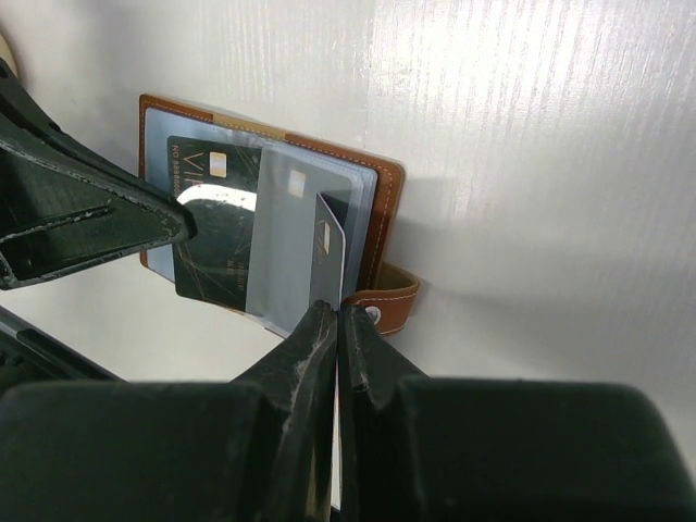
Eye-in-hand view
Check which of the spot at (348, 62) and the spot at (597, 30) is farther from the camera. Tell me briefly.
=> Probably the spot at (348, 62).
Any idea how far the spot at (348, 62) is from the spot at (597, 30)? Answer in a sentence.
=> I get 8 centimeters.
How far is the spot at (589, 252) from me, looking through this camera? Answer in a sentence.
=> That's 14 centimeters.
